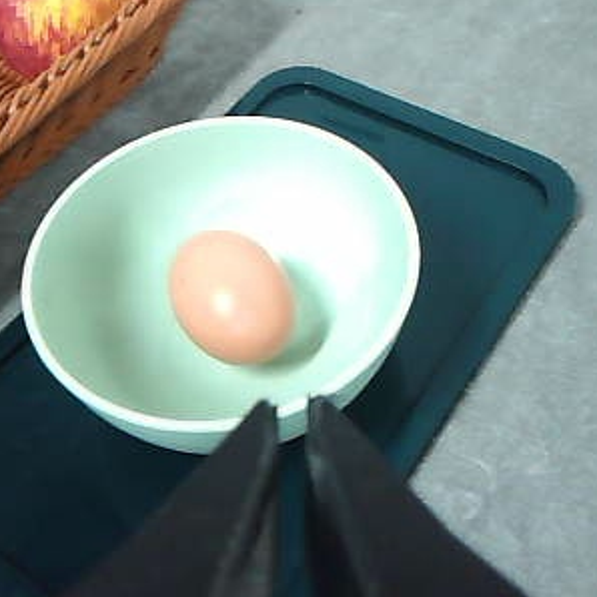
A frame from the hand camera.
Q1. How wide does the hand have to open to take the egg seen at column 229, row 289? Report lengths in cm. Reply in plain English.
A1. The width across the egg seen at column 229, row 289 works out to 5.6 centimetres.

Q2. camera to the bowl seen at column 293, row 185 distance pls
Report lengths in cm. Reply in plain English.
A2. From the viewpoint of this photo, the bowl seen at column 293, row 185 is 35.6 centimetres away.

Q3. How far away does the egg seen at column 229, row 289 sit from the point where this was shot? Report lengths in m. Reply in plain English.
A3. The estimated depth of the egg seen at column 229, row 289 from the camera is 0.323 metres.

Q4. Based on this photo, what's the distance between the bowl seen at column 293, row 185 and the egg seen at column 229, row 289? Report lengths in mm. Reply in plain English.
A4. The estimated distance from the egg seen at column 229, row 289 to the bowl seen at column 293, row 185 is 56 millimetres.

